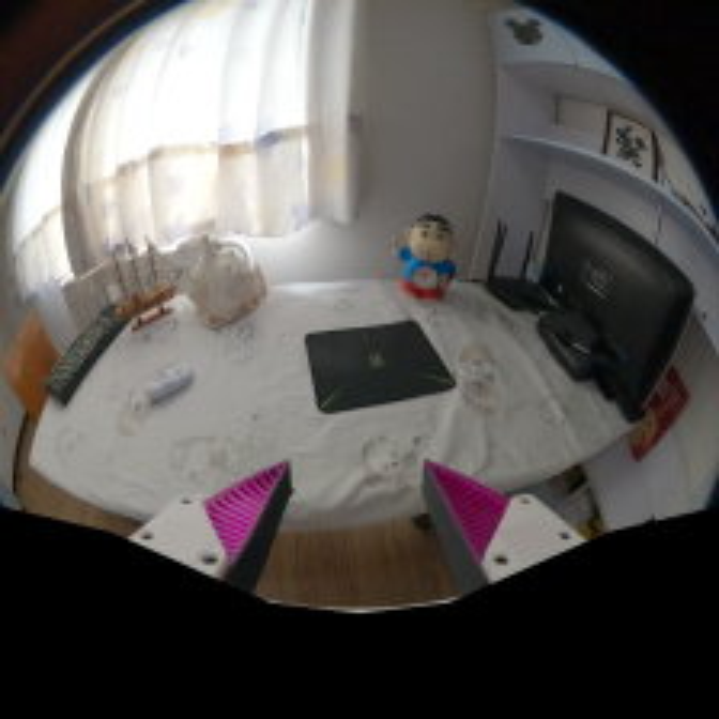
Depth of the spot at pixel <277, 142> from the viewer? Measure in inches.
21.4in
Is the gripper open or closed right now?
The gripper is open, with its two fingers spread apart.
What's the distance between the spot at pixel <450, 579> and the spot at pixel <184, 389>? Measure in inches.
44.5in
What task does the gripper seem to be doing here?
It seems to be approaching a table, perhaps to pick up or tidy something on it.
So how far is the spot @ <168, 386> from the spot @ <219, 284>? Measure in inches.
9.8in
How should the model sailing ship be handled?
Gently, by its base, avoiding the masts.
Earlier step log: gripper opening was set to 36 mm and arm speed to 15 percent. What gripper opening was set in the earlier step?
The gripper opening was set to 36 mm.
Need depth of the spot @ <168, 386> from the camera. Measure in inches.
16.3in
